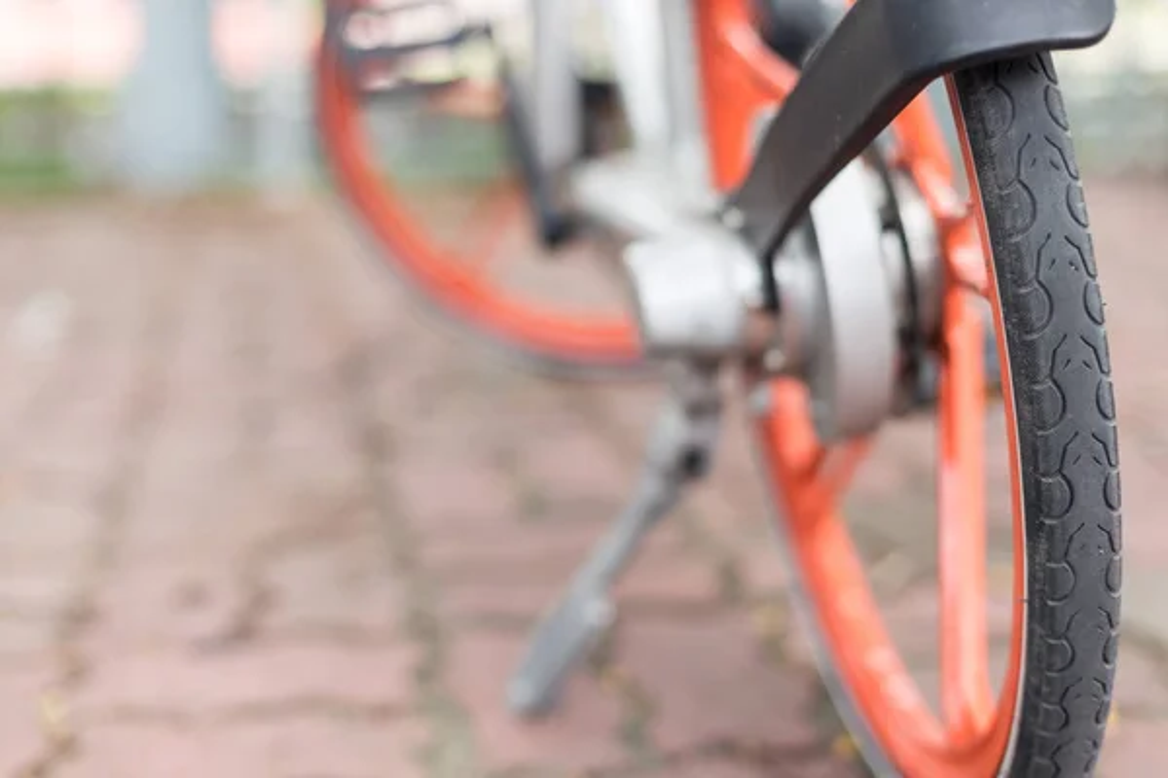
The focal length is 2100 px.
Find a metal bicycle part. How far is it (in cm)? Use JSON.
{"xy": [623, 537], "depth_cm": 136.0}
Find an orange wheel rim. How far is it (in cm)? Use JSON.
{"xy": [446, 265], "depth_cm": 198.7}
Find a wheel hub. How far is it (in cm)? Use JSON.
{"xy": [812, 296], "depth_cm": 117.9}
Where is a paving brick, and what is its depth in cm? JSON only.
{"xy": [254, 679], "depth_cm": 140.1}
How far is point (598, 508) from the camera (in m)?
1.685
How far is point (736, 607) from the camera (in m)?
1.492
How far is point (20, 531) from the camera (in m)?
1.628
